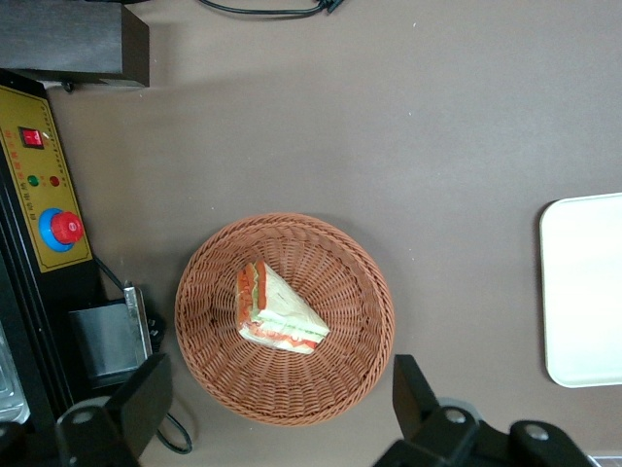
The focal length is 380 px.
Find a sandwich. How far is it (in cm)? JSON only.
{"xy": [277, 311], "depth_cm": 43.0}
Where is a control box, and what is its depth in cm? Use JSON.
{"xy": [44, 195], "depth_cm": 49.0}
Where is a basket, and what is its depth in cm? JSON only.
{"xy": [209, 322], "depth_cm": 54.7}
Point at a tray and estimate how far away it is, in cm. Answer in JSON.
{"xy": [583, 293], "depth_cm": 51.0}
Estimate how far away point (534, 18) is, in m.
0.477
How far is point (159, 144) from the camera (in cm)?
53.6
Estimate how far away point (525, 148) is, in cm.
49.7
